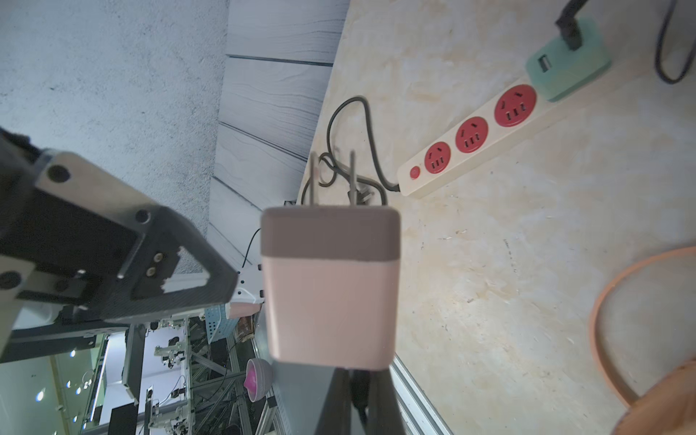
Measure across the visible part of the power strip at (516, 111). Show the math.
Actual span: about 5.3 cm
Edge pixels: (504, 91), (531, 137)
Span in pixels = sqrt((531 - 504)^2 + (137 - 91)^2) = 53 px
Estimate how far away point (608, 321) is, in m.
0.205
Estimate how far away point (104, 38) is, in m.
0.468
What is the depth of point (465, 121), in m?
0.285
